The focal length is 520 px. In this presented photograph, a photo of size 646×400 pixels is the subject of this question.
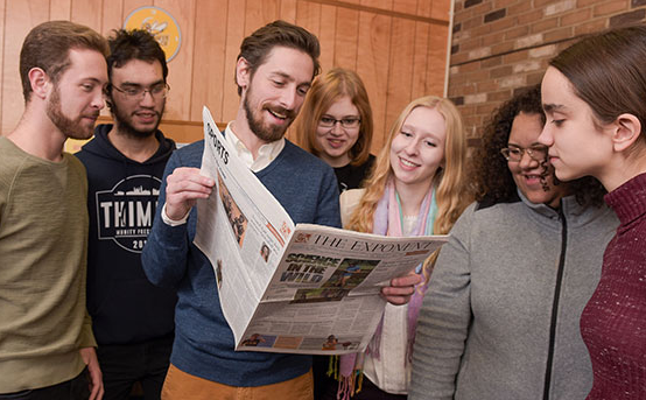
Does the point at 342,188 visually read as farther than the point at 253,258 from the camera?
Yes

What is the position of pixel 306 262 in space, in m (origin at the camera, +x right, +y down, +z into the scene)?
(-0.03, 0.13, 1.04)

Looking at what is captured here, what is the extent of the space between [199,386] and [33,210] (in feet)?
2.14

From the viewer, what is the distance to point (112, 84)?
1981 millimetres

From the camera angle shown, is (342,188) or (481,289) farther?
(342,188)

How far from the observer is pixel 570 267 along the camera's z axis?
1.20 metres

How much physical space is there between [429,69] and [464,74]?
0.28 metres

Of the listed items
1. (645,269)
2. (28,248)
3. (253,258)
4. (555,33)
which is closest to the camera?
(645,269)

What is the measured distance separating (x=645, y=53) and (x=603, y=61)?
0.20ft

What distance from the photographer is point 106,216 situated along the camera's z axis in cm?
182

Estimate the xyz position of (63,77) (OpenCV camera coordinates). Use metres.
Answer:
(-0.73, -0.34, 1.45)

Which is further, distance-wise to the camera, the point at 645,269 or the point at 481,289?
the point at 481,289

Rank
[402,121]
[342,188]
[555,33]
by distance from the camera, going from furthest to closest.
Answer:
[555,33] > [342,188] > [402,121]

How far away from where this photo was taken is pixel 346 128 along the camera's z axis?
2243 mm

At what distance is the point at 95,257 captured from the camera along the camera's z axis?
1807 mm

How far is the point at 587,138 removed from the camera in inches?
36.2

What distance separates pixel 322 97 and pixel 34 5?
196cm

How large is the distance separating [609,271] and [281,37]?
101 cm

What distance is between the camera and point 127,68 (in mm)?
1965

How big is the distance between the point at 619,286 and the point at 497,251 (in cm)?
41

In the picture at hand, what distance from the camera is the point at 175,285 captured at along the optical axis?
147cm

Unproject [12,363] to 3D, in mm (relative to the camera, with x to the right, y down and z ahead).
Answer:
(-815, 428, 1317)

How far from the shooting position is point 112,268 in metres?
1.81
